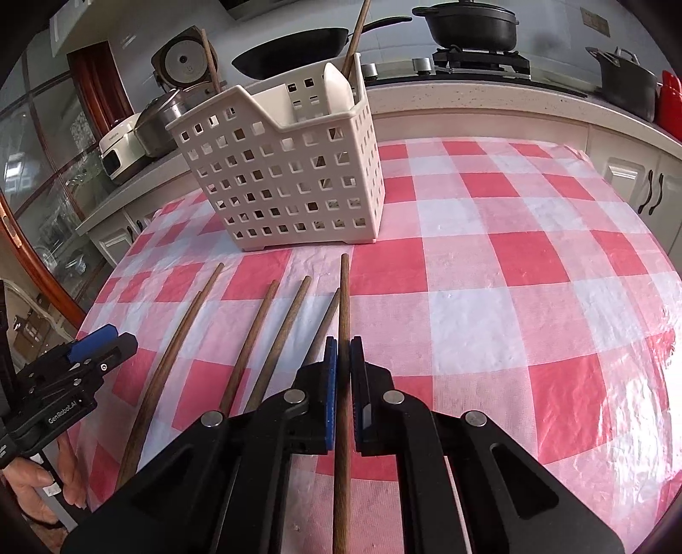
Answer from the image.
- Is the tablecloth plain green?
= No, it has a red and white checked pattern.
- Can you see whether the basket located at (290, 179) or pixel (507, 290) is farther from the camera?
= basket located at (290, 179)
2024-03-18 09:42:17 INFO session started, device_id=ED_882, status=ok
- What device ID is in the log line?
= ED_882
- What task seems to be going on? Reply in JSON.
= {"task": "picking up wooden sticks from the table with grippers"}
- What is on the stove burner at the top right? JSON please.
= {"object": "black cooking pot"}
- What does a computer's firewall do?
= A firewall filters network traffic to block unwanted connections.
